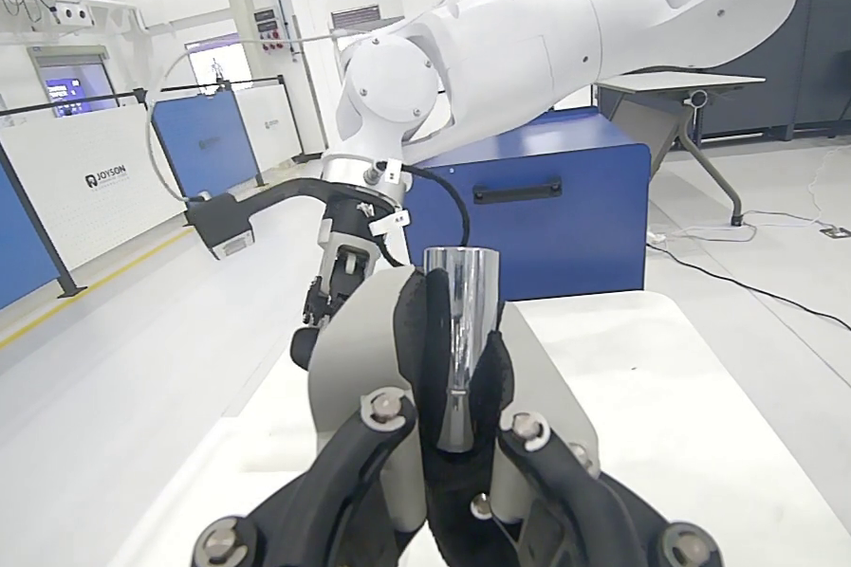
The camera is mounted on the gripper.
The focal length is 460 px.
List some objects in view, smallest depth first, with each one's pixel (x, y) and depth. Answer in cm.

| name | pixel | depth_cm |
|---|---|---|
| blue cabinet | [562, 196] | 72.2 |
| white barrier panel | [89, 178] | 316.5 |
| blue barrier panel | [205, 140] | 439.5 |
| white barrier panel | [266, 112] | 552.1 |

